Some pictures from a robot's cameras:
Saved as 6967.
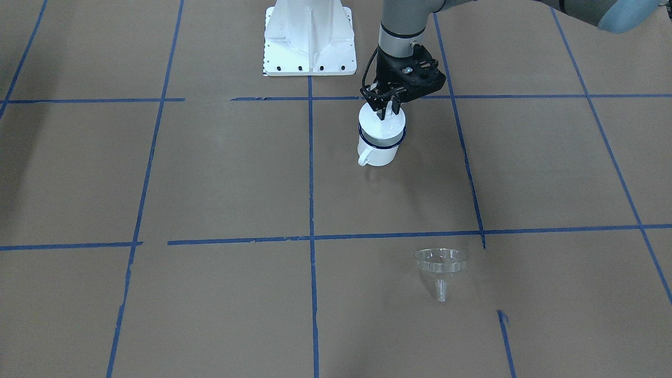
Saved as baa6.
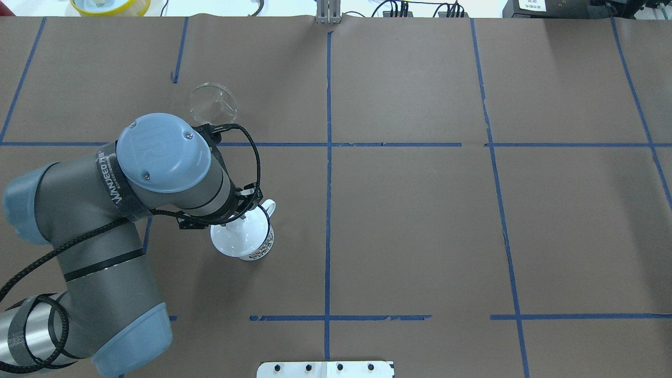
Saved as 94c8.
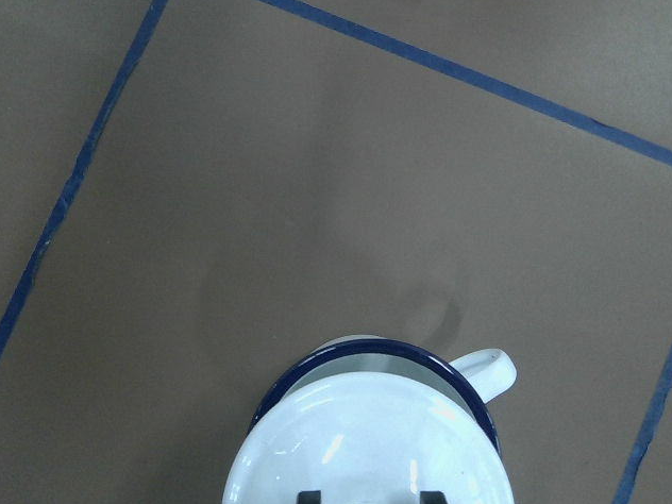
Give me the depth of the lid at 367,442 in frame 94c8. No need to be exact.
16 cm.

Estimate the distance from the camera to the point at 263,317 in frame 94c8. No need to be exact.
31 cm.

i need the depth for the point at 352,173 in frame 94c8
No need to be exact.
32 cm.

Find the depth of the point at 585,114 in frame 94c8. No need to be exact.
32 cm.

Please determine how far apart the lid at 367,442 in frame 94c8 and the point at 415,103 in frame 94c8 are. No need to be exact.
23 cm.

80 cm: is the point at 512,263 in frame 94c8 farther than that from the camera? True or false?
False.

